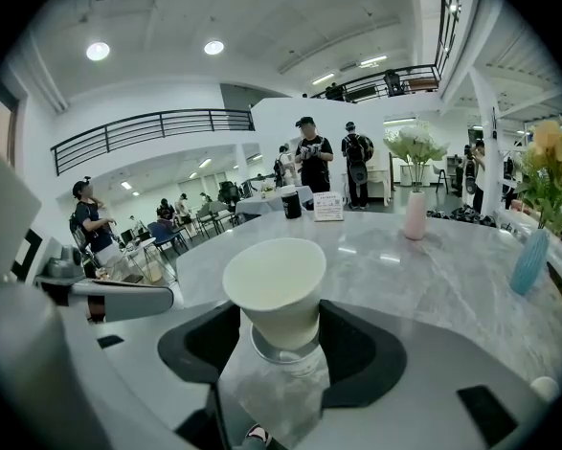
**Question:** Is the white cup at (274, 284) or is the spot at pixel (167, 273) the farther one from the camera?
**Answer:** the spot at pixel (167, 273)

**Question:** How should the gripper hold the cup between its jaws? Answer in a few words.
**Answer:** Gently, keeping it upright

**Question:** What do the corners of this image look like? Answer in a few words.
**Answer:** Dark, from the wide-angle lens

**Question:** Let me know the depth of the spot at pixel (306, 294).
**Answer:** 0.06 m

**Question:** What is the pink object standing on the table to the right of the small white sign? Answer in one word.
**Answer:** Vase

